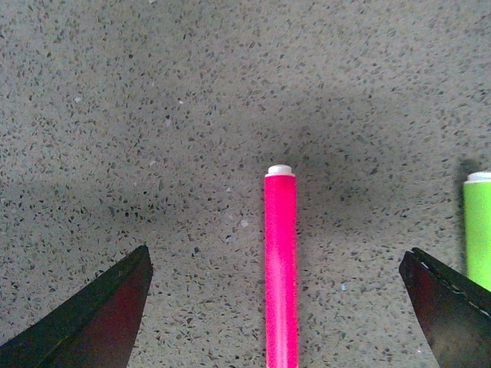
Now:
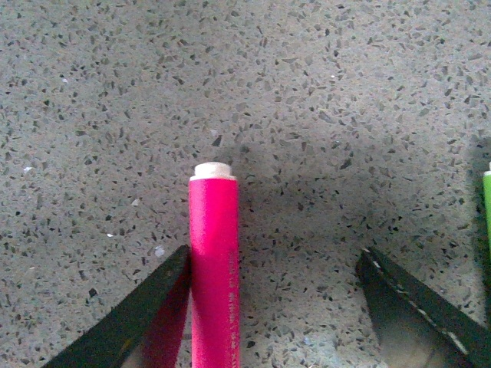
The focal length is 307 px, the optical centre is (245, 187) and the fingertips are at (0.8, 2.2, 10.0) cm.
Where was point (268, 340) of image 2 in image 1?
[316, 286]
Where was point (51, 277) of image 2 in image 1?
[167, 238]
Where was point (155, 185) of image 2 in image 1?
[243, 178]
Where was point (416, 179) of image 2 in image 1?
[420, 184]
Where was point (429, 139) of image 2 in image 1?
[429, 157]
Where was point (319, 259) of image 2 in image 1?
[353, 233]
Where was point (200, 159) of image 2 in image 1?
[275, 162]
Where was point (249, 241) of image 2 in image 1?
[307, 219]
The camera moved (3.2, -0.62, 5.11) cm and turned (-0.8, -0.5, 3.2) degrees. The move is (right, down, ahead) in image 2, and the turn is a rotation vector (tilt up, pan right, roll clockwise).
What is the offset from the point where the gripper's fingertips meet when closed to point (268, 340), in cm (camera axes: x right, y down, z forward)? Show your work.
In image 1: (316, 286)
Lens distortion: small
With the camera's turn undone = (316, 286) rotated by (0.8, 0.5, -3.2) degrees = (324, 277)
Shift in y = 277 − 340 = -63 px
Pixels from centre = 277 − 187 = 90 px
Depth = (focal length × move down − pixels from centre × move ahead) / shift = (307 × (-0.62) − 90 × 5.11) / (-63) = (-190.34 − 459.9) / (-63) = -650.24 / (-63) = 10.3 cm
Right of the camera = (x − centre x) × depth / focal length = (268 − 245) × 10.3 / 307 = 0.8 cm
Down from the camera = (y − centre y) × depth / focal length = (340 − 187) × 10.3 / 307 = 5.1 cm
Offset = (right, down, depth) − fingertips = (0.8, 5.1, 10.3) − (0.8, 2.2, 10.0) = (0.0, 2.9, 0.3) cm
Would closing now pinch that exact spot? no
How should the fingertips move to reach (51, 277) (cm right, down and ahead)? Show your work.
In image 1: (167, 238)
Lens distortion: small
With the camera's turn undone = (167, 238) rotated by (0.8, 0.5, -3.2) degrees = (173, 238)
Shift in x = 173 − 51 = 122 px
Pixels from centre = 173 − 245 = -72 px
Depth = (focal length × move right − pixels from centre × move ahead) / shift = (307 × 3.2 − (-72) × 5.11) / 122 = (982.4 − (-367.92)) / 122 = 1350.32 / 122 = 11.1 cm
Right of the camera = (x − centre x) × depth / focal length = (51 − 245) × 11.1 / 307 = -7.0 cm
Down from the camera = (y − centre y) × depth / focal length = (277 − 187) × 11.1 / 307 = 3.3 cm
Offset = (right, down, depth) − fingertips = (-7.0, 3.3, 11.1) − (0.8, 2.2, 10.0) = (-7.8, 1.1, 1.1) cm
Would closing now pinch that exact spot? no
